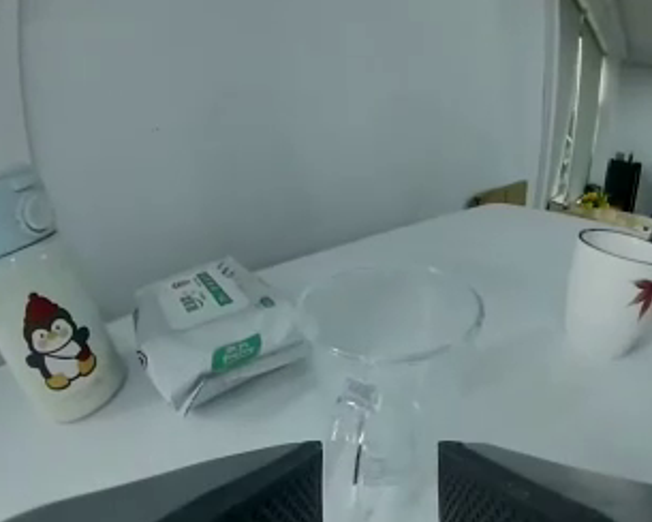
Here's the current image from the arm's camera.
Input: Say the depth of the spot at x=240, y=86.
Output: ~47.5 centimeters
Input: Q: distance between the spot at x=242, y=441 and the spot at x=148, y=309?
Output: ~13.5 centimeters
Input: How much extra depth does the spot at x=242, y=441 have over the spot at x=358, y=518?
Output: ~5.3 centimeters
